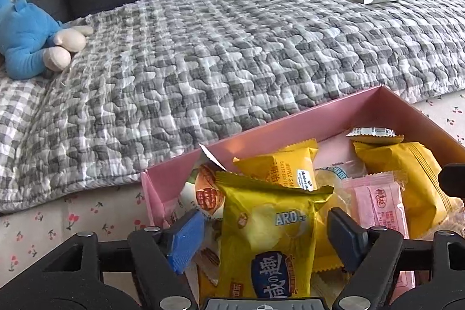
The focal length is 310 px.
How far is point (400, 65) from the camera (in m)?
0.337
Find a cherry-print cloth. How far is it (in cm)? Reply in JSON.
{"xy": [22, 245], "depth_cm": 22.8}
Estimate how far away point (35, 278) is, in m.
0.058
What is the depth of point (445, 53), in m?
0.357
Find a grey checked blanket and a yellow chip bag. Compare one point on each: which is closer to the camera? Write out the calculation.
Grey checked blanket: at (175, 71), depth: about 32.6 cm
Yellow chip bag: at (268, 220), depth: about 17.1 cm
Depths: 17.1 < 32.6
Answer: yellow chip bag
